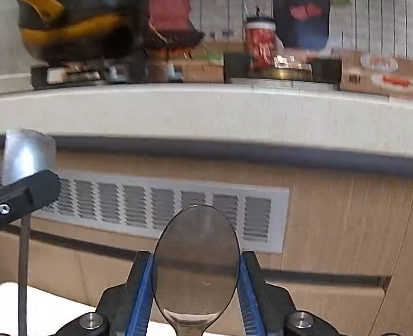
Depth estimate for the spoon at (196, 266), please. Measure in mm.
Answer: Around 113mm.
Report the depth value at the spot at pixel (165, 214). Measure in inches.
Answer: The spot at pixel (165, 214) sits about 14.9in away.
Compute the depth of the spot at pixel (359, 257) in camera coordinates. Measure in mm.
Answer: 338mm from the camera.
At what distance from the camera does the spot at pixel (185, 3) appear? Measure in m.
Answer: Close to 0.827m.
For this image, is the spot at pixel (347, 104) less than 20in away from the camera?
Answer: Yep
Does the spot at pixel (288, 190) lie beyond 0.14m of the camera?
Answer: Yep
